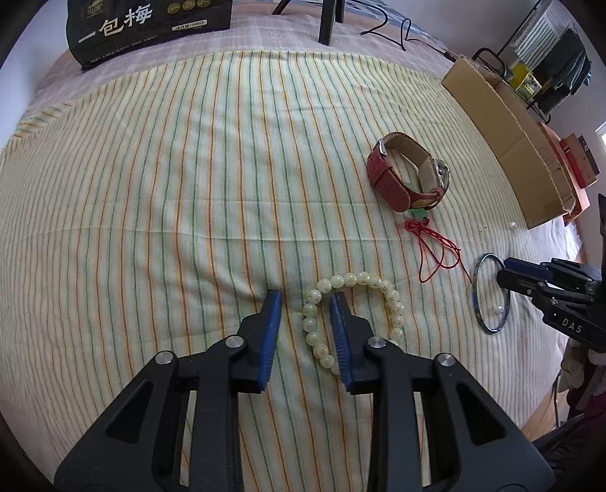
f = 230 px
The small pearl at (499, 310) to pixel (183, 227), how far, in inches?

9.8 inches.

Estimate the distance from the camera to the small pearl at (499, 310). Answer in inches.

5.7 inches.

distance from camera to pixel (460, 207), in inches?

6.4 inches.

